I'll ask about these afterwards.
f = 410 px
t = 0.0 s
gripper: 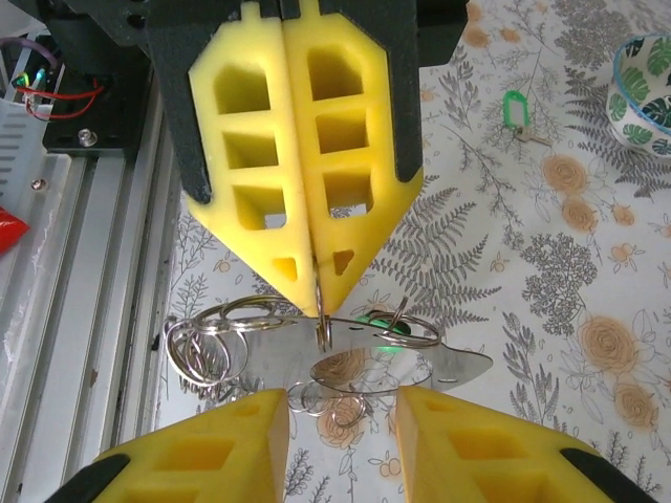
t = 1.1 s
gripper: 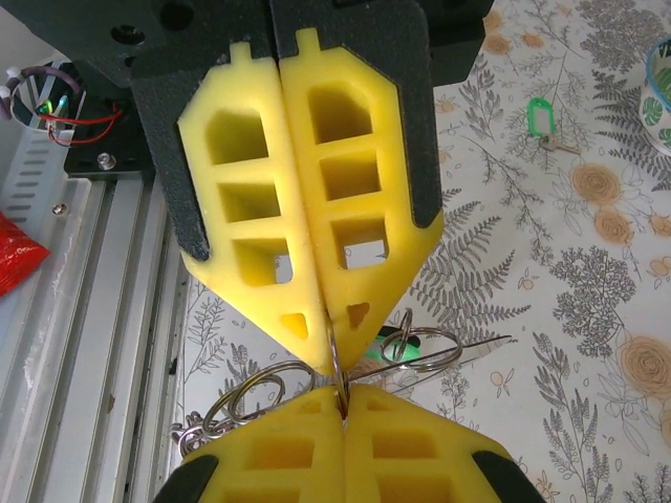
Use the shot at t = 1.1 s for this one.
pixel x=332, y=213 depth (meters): 0.078
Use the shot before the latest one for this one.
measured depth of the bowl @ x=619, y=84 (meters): 0.325
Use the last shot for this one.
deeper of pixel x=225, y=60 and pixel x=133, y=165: pixel x=133, y=165
